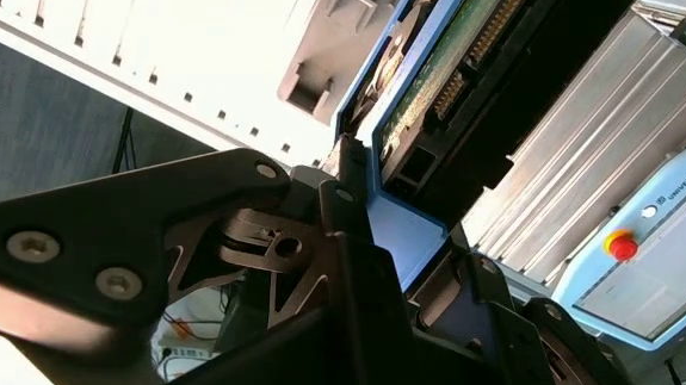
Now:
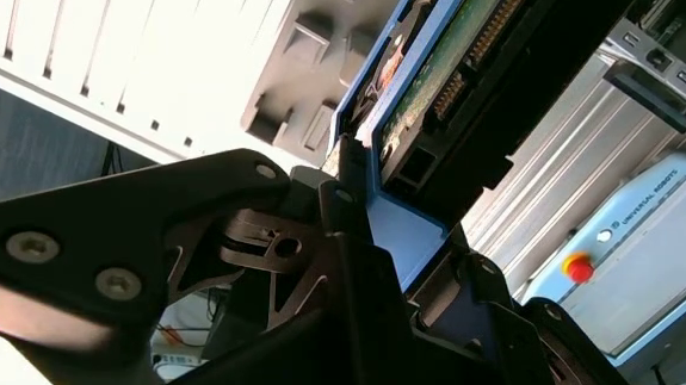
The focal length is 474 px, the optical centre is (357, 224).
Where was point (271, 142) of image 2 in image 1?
[311, 112]
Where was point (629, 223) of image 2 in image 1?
[675, 198]
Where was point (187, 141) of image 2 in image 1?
[221, 114]
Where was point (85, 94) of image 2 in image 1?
[117, 64]
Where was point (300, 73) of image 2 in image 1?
[341, 40]
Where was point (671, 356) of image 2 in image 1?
[684, 351]
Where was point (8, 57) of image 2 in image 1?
[39, 24]
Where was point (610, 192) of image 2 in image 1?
[654, 168]
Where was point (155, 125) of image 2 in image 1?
[188, 97]
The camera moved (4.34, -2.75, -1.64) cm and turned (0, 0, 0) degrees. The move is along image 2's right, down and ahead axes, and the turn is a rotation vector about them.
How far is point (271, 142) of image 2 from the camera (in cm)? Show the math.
Match in image 1: (311, 112)
Lens distortion: small
Without the rotation = (311, 112) rotated by (0, 0, 0) degrees = (311, 112)
Shift in x = 311 - 271 = 40 px
Pixels from centre = 311 - 357 = -46 px
Depth = (focal length × move right - pixels from centre × move ahead) / shift = (474 × 4.34 - (-46) × (-1.64)) / 40 = (2057.16 - 75.44) / 40 = 1981.72 / 40 = 49.5 cm
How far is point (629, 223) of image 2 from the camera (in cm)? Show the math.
Match in image 1: (675, 198)
Lens distortion: small
Without the rotation = (675, 198) rotated by (0, 0, 0) degrees = (675, 198)
Shift in x = 675 - 629 = 46 px
Pixels from centre = 675 - 357 = 318 px
Depth = (focal length × move right - pixels from centre × move ahead) / shift = (474 × 4.34 - 318 × (-1.64)) / 46 = (2057.16 - (-521.52)) / 46 = 2578.68 / 46 = 56.1 cm
